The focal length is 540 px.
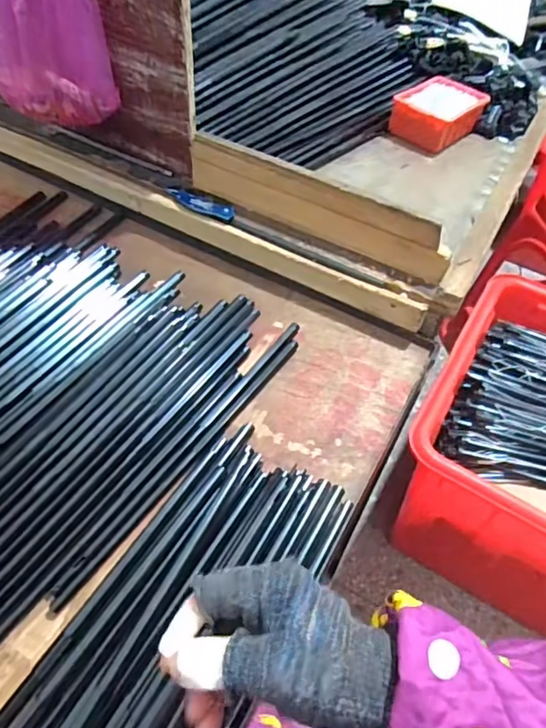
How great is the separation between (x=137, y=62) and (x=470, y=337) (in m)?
0.675

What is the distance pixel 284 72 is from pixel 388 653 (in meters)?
0.766

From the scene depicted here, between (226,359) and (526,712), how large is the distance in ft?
1.261

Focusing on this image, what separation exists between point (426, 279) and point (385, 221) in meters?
0.078

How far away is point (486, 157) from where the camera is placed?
0.809m

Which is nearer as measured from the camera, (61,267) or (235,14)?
(61,267)

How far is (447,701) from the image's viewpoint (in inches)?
10.07

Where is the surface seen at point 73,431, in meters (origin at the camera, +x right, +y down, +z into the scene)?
(-0.171, 0.058, 0.465)

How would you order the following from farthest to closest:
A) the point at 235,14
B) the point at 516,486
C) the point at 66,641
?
the point at 516,486, the point at 235,14, the point at 66,641

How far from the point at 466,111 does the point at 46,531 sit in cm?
79.4

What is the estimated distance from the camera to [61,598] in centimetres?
40.4

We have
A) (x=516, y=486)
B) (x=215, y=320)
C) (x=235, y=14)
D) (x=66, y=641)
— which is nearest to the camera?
(x=66, y=641)

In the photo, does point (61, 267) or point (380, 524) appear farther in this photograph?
point (380, 524)

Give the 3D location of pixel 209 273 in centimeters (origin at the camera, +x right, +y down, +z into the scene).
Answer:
(-7.8, -11.1, 66.3)

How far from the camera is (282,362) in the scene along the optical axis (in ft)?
1.862

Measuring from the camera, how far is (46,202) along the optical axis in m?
0.705

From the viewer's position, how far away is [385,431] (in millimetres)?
523

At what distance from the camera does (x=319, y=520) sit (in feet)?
1.474

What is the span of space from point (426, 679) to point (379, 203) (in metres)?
0.461

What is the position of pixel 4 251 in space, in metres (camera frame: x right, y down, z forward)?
(-0.310, -0.131, 0.628)

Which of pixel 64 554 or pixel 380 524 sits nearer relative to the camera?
pixel 64 554

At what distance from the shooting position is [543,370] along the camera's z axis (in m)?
1.020

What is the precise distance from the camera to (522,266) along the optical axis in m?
1.768
